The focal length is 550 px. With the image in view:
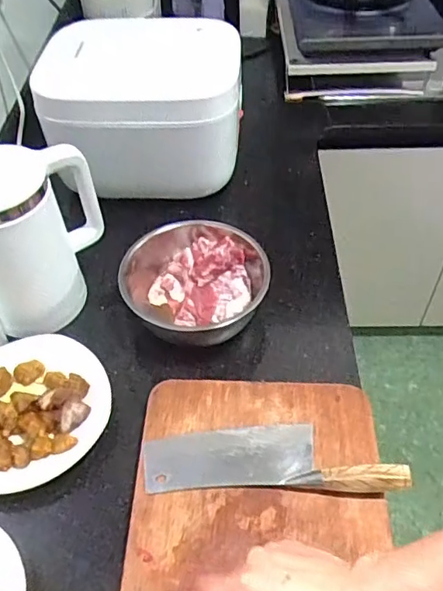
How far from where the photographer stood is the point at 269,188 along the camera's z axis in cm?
100.2

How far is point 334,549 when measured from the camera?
57.1 centimetres

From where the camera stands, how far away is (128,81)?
88.2 cm

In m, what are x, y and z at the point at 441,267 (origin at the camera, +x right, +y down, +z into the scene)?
(0.582, -0.074, 1.471)

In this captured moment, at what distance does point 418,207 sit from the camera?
50.69 inches

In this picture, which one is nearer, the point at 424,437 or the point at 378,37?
the point at 378,37

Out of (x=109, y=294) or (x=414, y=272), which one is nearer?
(x=109, y=294)

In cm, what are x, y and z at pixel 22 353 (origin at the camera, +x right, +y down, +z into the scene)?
(-25.7, 7.5, 71.4)

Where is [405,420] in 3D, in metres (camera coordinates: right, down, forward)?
(0.490, 0.333, 1.494)

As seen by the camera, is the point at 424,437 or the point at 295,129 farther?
the point at 424,437

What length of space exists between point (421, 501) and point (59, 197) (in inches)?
44.08

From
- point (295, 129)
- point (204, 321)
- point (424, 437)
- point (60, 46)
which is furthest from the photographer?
point (424, 437)

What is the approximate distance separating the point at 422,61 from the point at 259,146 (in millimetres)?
359

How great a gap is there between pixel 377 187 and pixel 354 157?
0.405 ft

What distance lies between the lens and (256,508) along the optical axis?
591mm

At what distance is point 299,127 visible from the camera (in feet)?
3.626

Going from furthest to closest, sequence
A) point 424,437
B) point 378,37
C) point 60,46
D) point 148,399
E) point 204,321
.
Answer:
point 424,437 > point 378,37 > point 60,46 > point 204,321 > point 148,399

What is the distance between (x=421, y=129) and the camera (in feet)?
3.534

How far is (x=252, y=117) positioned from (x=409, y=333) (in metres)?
0.875

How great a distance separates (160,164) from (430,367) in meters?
1.091

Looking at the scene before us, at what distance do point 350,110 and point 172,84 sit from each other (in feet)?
1.408

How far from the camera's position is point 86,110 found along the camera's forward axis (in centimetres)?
77.7

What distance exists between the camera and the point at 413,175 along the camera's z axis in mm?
1192
